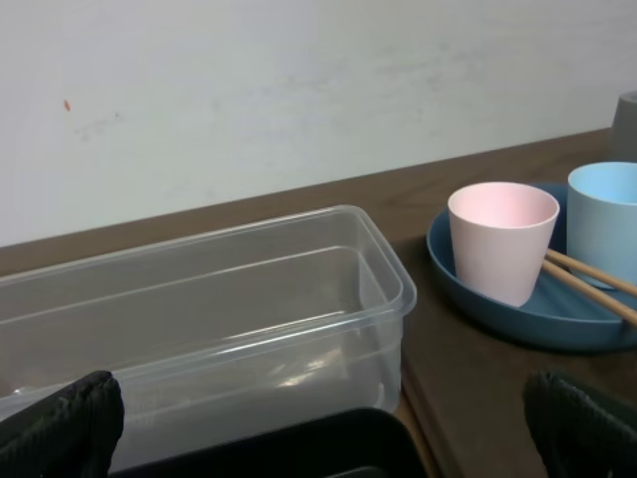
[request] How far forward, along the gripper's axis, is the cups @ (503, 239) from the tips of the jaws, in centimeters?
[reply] It's 19.4 cm.
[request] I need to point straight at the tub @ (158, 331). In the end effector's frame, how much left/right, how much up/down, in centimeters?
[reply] To line the gripper up with the tub @ (158, 331) in its own frame, it should move 13.2 cm to the left and 14.9 cm down.
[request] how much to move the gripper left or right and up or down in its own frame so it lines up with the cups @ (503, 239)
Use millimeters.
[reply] It's 126 mm to the right and 57 mm down in the gripper's frame.
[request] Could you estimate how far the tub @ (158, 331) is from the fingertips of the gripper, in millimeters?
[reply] About 289 mm.
